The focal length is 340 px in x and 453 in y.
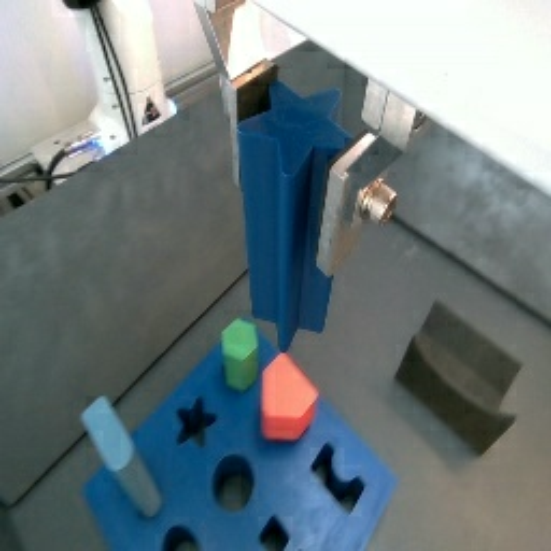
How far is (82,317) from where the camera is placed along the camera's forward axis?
16.19 inches

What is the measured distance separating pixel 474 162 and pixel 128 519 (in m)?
0.633

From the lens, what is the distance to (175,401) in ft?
1.271

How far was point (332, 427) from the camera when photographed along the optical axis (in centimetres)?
37.5

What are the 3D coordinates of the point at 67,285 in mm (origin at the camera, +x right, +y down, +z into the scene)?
(-242, 7, 403)

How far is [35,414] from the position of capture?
1.248 feet

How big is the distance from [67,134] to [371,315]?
723mm

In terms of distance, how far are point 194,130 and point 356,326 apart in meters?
0.328

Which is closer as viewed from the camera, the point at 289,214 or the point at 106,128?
the point at 289,214

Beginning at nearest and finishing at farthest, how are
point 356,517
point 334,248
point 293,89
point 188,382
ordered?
1. point 334,248
2. point 356,517
3. point 188,382
4. point 293,89

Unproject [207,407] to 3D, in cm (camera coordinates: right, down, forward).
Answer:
(-7.0, 11.1, 38.4)

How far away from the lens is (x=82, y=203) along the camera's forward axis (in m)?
0.415

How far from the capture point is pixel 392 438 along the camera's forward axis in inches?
16.56

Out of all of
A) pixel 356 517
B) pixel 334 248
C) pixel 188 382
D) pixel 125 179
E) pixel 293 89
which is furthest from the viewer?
pixel 293 89

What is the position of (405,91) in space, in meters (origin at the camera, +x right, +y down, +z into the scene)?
(0.031, -0.032, 0.077)

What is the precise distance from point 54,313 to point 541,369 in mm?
648

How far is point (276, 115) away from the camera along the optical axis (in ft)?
0.430

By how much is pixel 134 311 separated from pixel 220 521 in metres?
0.232

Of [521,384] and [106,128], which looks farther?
[106,128]

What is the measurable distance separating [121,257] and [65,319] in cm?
8.6

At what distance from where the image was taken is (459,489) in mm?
391

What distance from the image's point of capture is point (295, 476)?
1.139ft

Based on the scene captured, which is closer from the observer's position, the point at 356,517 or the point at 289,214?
the point at 289,214
